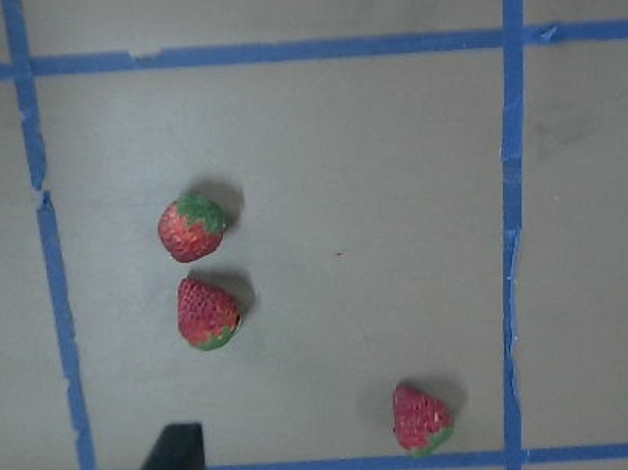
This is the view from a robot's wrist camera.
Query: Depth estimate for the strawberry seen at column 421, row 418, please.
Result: 37.8 centimeters.
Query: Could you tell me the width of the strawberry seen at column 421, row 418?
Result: 2.9 centimeters.
